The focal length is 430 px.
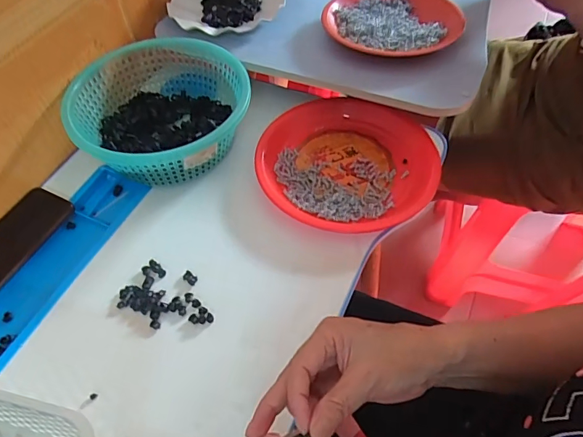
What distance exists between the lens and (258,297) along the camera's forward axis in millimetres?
486

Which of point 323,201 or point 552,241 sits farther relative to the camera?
point 552,241

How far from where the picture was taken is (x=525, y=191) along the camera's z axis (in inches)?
31.01

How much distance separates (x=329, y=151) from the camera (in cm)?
60.5

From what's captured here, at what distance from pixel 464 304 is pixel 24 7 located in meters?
1.114

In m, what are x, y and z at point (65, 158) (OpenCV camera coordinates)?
(-0.335, -0.090, 0.617)

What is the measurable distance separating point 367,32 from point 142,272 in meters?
0.458

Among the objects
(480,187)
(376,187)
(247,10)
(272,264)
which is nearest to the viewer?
(272,264)

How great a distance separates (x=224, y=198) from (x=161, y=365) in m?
0.223

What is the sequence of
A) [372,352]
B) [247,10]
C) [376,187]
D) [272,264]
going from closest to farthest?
[372,352] < [272,264] < [376,187] < [247,10]

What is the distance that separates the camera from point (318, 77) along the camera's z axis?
1.953 ft

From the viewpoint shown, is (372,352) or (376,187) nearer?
(372,352)

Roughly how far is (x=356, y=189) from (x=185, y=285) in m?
0.245

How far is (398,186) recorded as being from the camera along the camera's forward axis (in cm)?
56.7

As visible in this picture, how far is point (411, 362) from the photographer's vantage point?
12.50 inches

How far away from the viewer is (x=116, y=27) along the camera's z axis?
0.697 m

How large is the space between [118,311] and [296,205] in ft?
0.798

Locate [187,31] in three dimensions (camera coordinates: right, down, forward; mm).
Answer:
(-160, -289, 652)

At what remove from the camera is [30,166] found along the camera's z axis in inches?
22.47

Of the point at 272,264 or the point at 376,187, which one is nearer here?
the point at 272,264

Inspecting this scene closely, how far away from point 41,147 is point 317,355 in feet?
1.617

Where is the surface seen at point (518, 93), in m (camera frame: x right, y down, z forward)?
(0.414, -0.229, 0.826)

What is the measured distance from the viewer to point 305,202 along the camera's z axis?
54.5 cm
